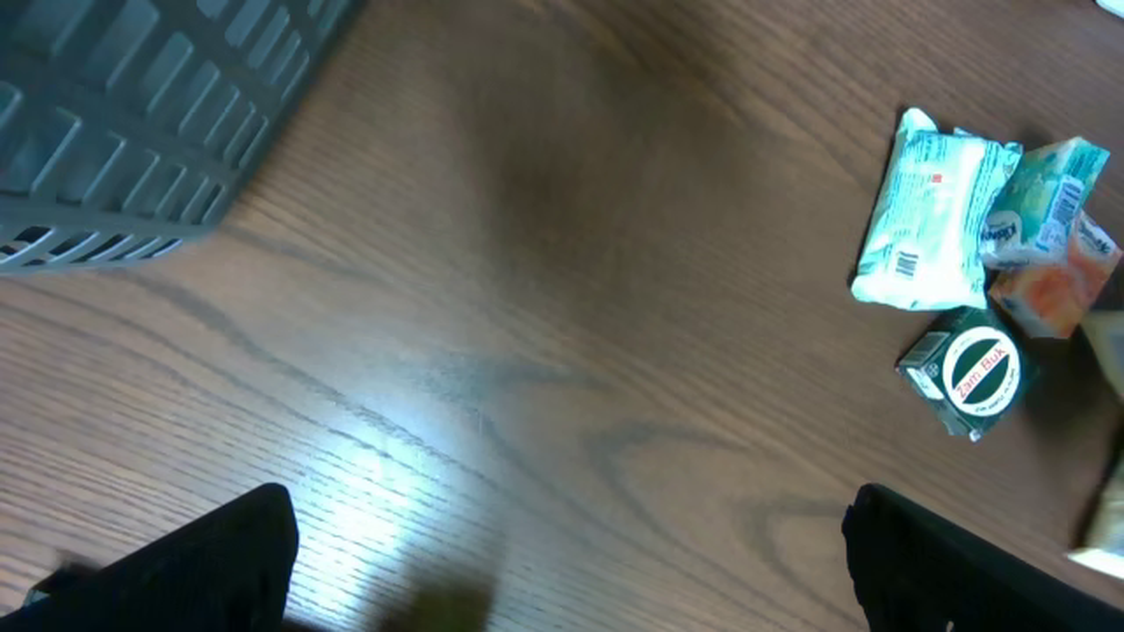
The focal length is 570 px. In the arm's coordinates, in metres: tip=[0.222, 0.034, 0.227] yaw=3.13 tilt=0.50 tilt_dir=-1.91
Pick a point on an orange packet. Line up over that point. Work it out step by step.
Orange packet: at (1063, 288)
Going straight down, the gripper lands at: (492, 379)
Error right in the image ≈ 0.353 m
Error up in the image ≈ 0.058 m
Image right, in the arm's axes = (cos(yaw), sin(yaw)) = (cos(3.13), sin(3.13)) = (-1.000, 0.012)
Image up, in the arm's axes = (-sin(yaw), cos(yaw)) = (-0.012, -1.000)
Move = error right * image right + error up * image up = 0.353 * (-1.000, 0.012) + 0.058 * (-0.012, -1.000) = (-0.354, -0.054) m
Target = tip + move = (0.222, 0.034) + (-0.354, -0.054) = (-0.132, -0.020) m
Length of the move = sqrt((-0.354)^2 + (-0.054)^2) = 0.358 m
Lined up already (within 0.02 m)? 0.358 >= 0.02, so no
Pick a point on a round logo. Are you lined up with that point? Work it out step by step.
Round logo: at (970, 373)
Going straight down, the gripper lands at: (492, 379)
Error right in the image ≈ 0.295 m
Error up in the image ≈ 0.005 m
Image right, in the arm's axes = (cos(yaw), sin(yaw)) = (cos(3.13), sin(3.13)) = (-1.000, 0.012)
Image up, in the arm's axes = (-sin(yaw), cos(yaw)) = (-0.012, -1.000)
Move = error right * image right + error up * image up = 0.295 * (-1.000, 0.012) + 0.005 * (-0.012, -1.000) = (-0.295, -0.001) m
Target = tip + move = (0.222, 0.034) + (-0.295, -0.001) = (-0.073, 0.033) m
Length of the move = sqrt((-0.295)^2 + (-0.001)^2) = 0.295 m
Lined up (within 0.02 m)? 0.295 >= 0.02, so no
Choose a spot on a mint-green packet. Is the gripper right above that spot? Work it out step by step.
Mint-green packet: at (929, 222)
Going straight down, the gripper lands at: (492, 379)
Error right in the image ≈ 0.259 m
Error up in the image ≈ 0.097 m
Image right, in the arm's axes = (cos(yaw), sin(yaw)) = (cos(3.13), sin(3.13)) = (-1.000, 0.012)
Image up, in the arm's axes = (-sin(yaw), cos(yaw)) = (-0.012, -1.000)
Move = error right * image right + error up * image up = 0.259 * (-1.000, 0.012) + 0.097 * (-0.012, -1.000) = (-0.260, -0.094) m
Target = tip + move = (0.222, 0.034) + (-0.260, -0.094) = (-0.038, -0.060) m
Length of the move = sqrt((-0.260)^2 + (-0.094)^2) = 0.276 m
Lined up (within 0.02 m)? 0.276 >= 0.02, so no
